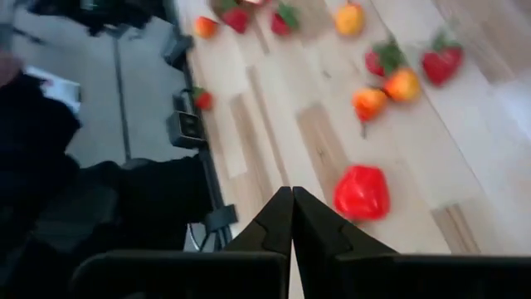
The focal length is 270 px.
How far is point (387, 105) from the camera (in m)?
0.28
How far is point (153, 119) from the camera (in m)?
2.00
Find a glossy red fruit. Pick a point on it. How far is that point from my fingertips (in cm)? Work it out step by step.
Where the fingertips would meet: at (292, 197), depth ~ 10.9 cm
Glossy red fruit: at (362, 202), depth ~ 25.6 cm
Ahead = object depth - fingertip depth = 25.6 - 10.9 = 14.7 cm
Right of the fingertips ~ 8.0 cm
Down from the fingertips ~ 3.0 cm
Straight-line distance = sqrt(ahead**2 + right**2 + down**2) = sqrt(14.7**2 + 8.0**2 + 3.0**2) = 17.0 cm
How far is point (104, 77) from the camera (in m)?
2.50
